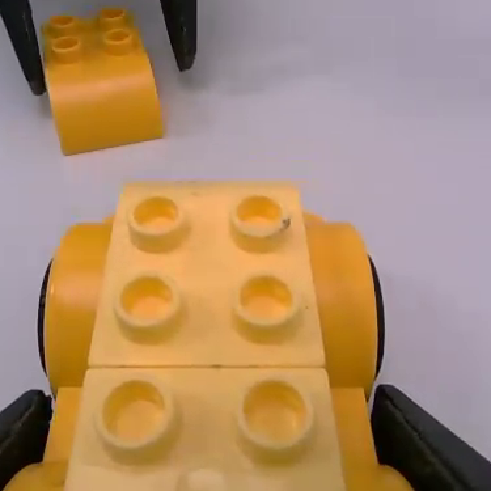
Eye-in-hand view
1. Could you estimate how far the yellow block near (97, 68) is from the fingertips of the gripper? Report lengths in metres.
Roughly 0.109 m.
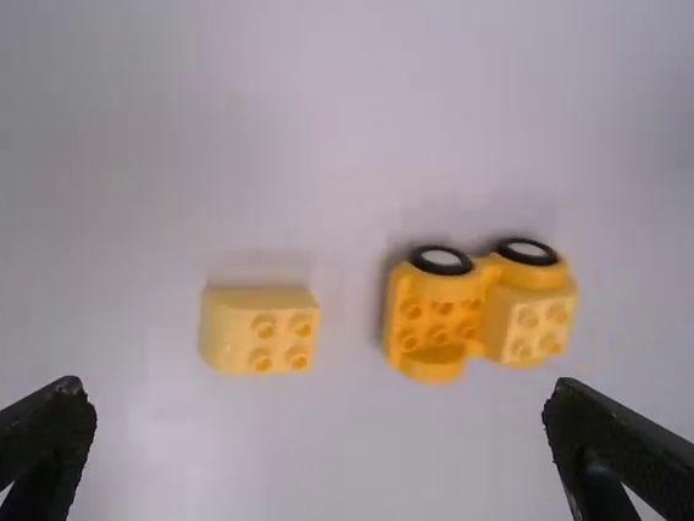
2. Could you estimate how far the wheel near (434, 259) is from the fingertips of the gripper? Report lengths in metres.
Roughly 0.133 m.
